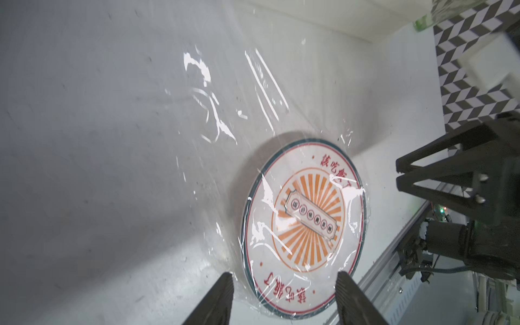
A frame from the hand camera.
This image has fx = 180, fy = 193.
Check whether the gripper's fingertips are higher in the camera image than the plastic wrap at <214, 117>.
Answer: no
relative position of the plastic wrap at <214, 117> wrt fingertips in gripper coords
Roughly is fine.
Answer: 0.05 m left / 0.05 m up / 0.10 m forward
